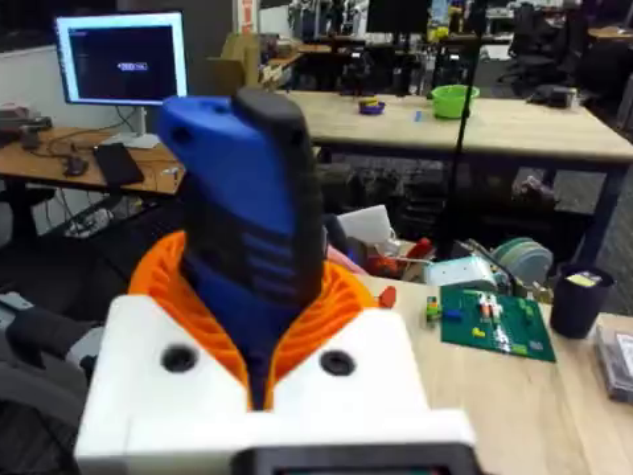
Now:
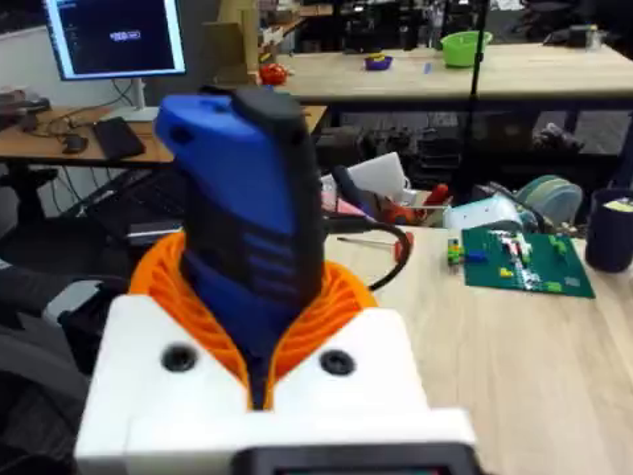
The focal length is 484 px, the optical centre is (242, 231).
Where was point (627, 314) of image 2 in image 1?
[583, 380]
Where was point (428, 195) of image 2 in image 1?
[412, 247]
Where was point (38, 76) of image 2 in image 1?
[43, 95]
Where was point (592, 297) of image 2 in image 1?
[553, 361]
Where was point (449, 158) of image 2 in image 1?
[434, 202]
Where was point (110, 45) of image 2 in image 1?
[117, 74]
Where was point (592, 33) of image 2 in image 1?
[572, 97]
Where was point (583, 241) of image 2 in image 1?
[549, 306]
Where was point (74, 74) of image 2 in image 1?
[79, 98]
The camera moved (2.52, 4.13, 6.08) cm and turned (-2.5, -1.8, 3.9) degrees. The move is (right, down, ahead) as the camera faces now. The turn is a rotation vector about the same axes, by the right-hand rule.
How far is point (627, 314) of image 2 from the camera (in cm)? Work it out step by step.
In image 1: (583, 380)
Lens distortion: small
Corrected for the turn = (583, 380) rotated by (2.5, 1.8, -3.9) degrees = (611, 336)
Disparity in y = 336 - 314 = 22 px
Pixels from centre = 336 - 231 = 105 px
Depth = (focal length * move down - pixels from centre * move ahead) / disparity = (484 * 4.13 - 105 * 6.08) / 22 = (1998.92 - 638.4) / 22 = 1360.52 / 22 = 61.8 cm
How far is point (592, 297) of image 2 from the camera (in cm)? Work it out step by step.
In image 1: (553, 361)
Lens distortion: small
Corrected for the turn = (553, 361) rotated by (2.5, 1.8, -3.9) degrees = (579, 319)
Disparity in y = 319 - 297 = 22 px
Pixels from centre = 319 - 231 = 88 px
Depth = (focal length * move down - pixels from centre * move ahead) / disparity = (484 * 4.13 - 88 * 6.08) / 22 = (1998.92 - 535.04) / 22 = 1463.88 / 22 = 66.5 cm
